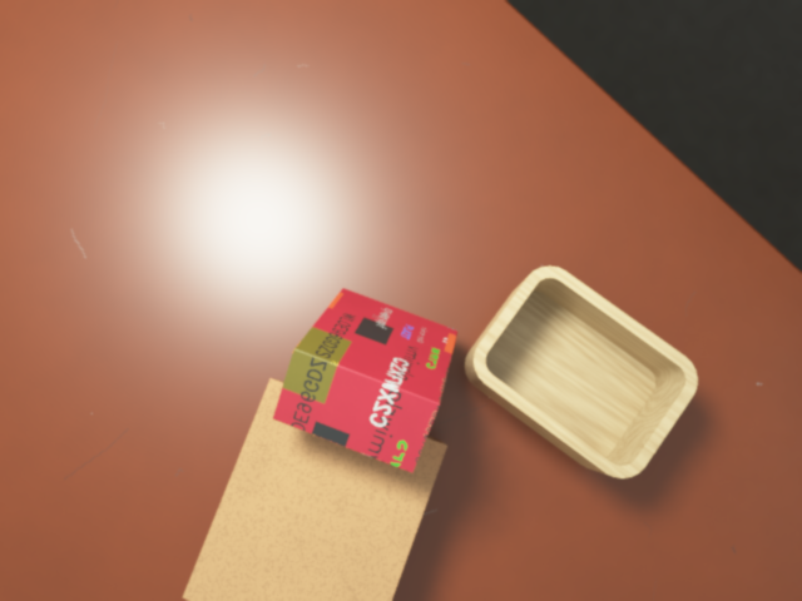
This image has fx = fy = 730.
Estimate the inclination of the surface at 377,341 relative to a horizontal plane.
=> 62 degrees
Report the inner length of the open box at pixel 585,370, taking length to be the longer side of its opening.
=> 81 mm
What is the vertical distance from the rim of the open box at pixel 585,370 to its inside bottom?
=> 39 mm
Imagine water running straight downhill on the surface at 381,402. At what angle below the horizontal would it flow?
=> 28 degrees
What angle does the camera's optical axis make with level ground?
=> 82 degrees
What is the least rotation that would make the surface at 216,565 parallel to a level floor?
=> 0 degrees
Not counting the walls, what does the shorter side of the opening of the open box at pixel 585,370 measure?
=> 54 mm
